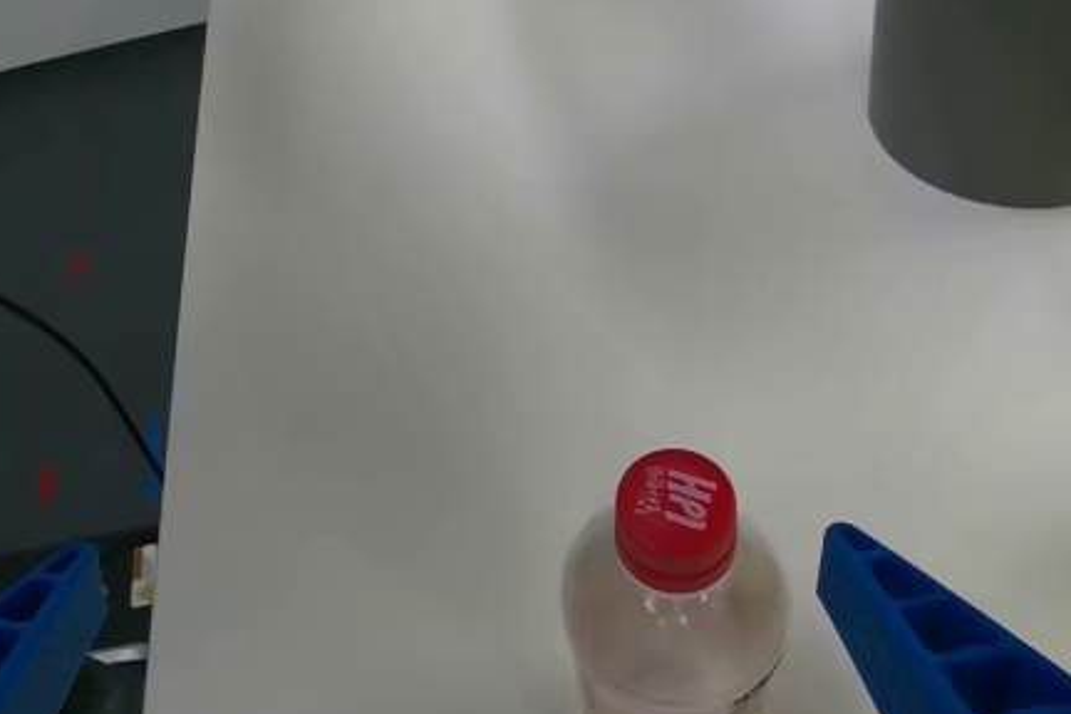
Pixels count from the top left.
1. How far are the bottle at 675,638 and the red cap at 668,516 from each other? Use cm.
My estimate is 4.3 centimetres.
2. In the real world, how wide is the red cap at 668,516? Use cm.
2.9 centimetres
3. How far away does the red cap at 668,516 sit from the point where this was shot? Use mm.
Maybe 239 millimetres.
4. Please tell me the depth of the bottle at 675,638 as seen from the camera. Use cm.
About 25.9 centimetres.
